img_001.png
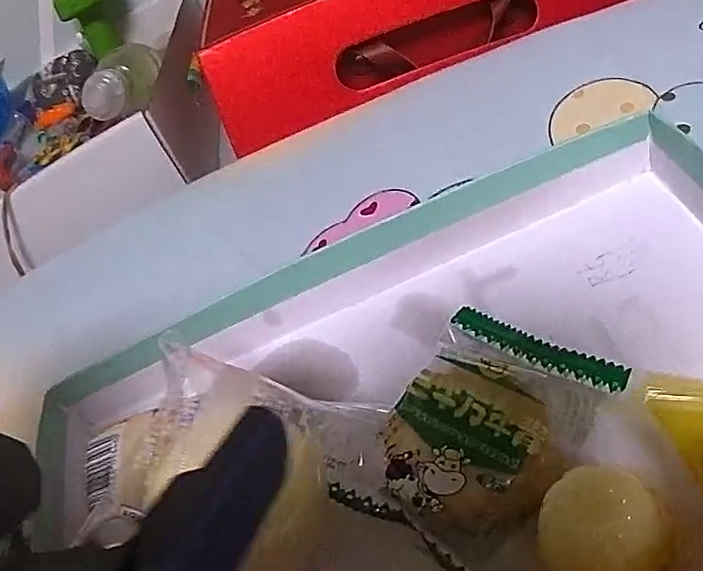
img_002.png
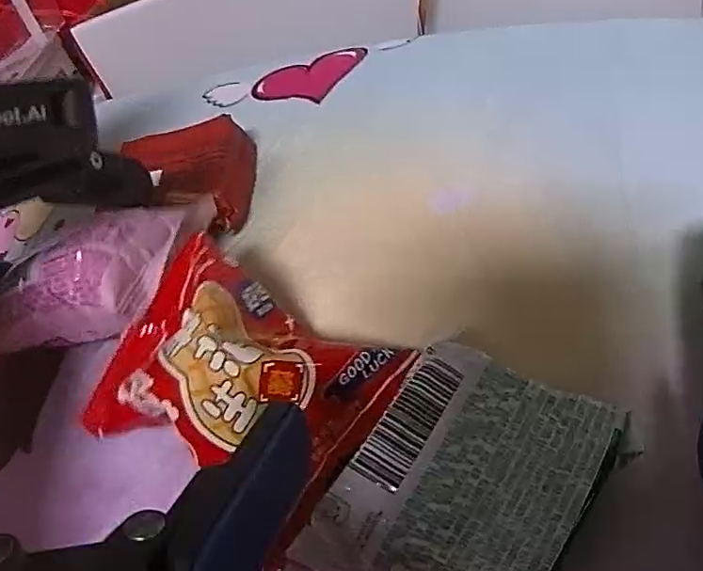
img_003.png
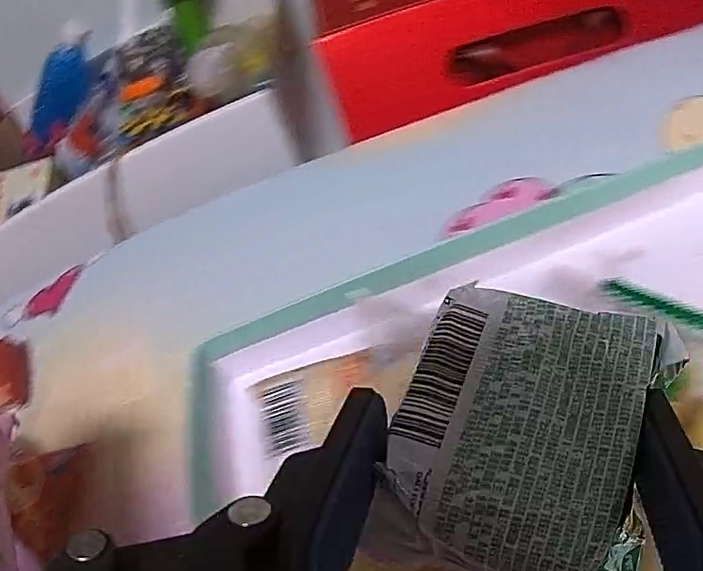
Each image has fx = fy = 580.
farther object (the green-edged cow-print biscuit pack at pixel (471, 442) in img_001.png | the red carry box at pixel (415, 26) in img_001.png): The red carry box.
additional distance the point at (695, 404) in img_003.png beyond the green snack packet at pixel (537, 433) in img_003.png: 5.4 centimeters.
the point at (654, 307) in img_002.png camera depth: 14.9 centimeters.
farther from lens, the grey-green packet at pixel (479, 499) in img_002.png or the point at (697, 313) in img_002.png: The point at (697, 313) in img_002.png.
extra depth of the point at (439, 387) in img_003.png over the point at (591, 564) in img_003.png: 2.7 centimeters.
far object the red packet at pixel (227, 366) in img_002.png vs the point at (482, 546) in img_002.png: The red packet at pixel (227, 366) in img_002.png.
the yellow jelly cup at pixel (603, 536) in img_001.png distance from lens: 11.2 centimeters.
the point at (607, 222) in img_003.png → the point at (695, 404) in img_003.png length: 11.2 centimeters.
